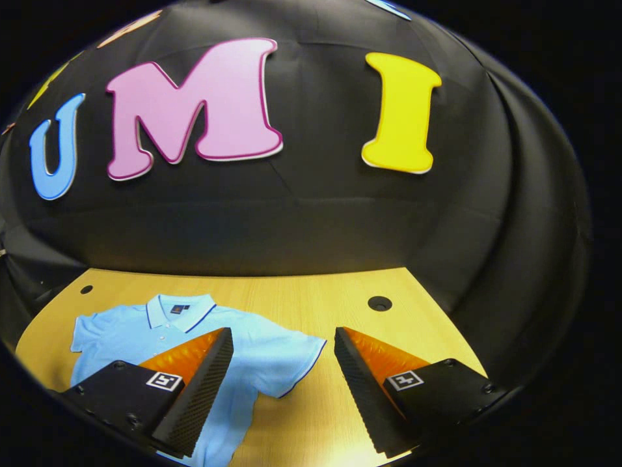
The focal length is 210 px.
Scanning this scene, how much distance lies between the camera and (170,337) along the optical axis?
0.271 meters

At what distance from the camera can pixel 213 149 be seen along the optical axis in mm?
297

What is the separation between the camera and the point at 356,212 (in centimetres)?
41.1

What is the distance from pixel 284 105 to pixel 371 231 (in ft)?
1.087

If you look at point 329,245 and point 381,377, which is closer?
point 381,377

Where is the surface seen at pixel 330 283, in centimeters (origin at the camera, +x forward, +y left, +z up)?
(46.6, -4.6, -13.0)

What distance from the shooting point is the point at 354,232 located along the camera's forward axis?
1.443 ft

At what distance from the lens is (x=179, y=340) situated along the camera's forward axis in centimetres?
26.8

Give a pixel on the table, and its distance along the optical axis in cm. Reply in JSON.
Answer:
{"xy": [321, 298], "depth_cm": 41.5}

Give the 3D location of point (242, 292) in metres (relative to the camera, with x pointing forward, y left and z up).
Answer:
(0.431, 0.151, -0.150)

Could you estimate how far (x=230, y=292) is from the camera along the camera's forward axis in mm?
429

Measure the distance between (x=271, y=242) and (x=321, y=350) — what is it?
0.260m

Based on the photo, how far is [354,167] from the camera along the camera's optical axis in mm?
357

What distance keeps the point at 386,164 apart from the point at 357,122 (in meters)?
0.105

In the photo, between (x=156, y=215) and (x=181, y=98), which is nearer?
(x=181, y=98)

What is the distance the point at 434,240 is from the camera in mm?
480

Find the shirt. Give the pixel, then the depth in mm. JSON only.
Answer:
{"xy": [158, 334], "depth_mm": 271}

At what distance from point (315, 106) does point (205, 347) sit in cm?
38.5

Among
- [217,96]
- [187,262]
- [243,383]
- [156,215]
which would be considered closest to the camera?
[243,383]
